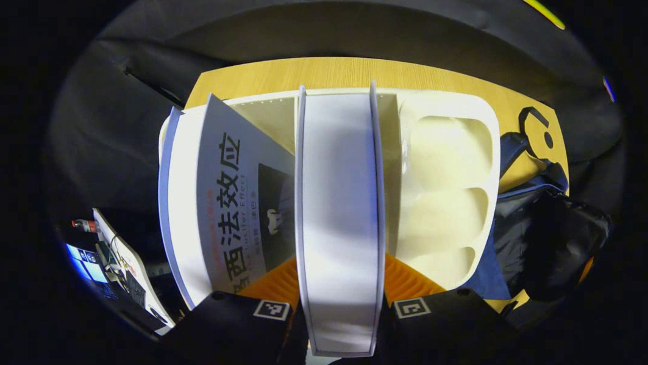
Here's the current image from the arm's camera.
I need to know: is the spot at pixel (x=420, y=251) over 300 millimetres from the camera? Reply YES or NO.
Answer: NO
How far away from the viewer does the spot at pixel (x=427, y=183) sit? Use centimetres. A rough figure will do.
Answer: 12 centimetres
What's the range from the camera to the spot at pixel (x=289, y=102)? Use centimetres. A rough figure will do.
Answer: 12 centimetres
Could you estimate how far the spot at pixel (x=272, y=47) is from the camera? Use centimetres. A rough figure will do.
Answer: 29 centimetres
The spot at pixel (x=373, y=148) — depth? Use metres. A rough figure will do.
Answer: 0.09 metres
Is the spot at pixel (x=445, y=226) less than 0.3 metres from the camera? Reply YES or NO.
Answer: YES
